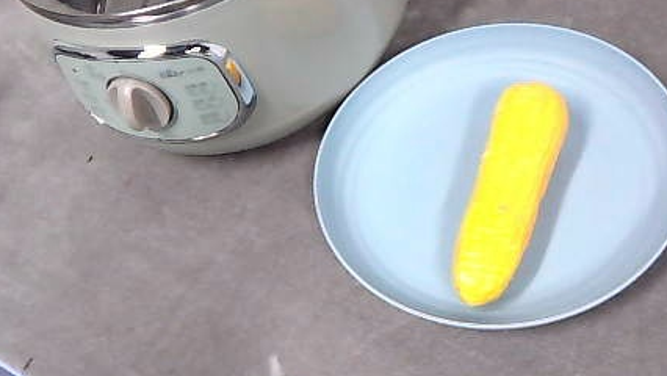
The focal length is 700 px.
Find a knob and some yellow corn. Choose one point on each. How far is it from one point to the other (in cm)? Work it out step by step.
Knob: pixel (140, 101), depth: about 40.1 cm
Yellow corn: pixel (529, 127), depth: about 37.8 cm
Gap in the image plane: about 21.3 cm
Depth gap = 40.1 - 37.8 = 2.3 cm
Straight-line distance = sqrt(gap in the image plane^2 + depth gap^2) = sqrt(21.3^2 + 2.3^2) = 21.4 cm
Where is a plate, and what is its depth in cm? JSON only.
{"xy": [404, 140], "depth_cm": 44.1}
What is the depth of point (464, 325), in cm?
36.0
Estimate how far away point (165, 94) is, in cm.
39.9
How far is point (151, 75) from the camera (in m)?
0.388
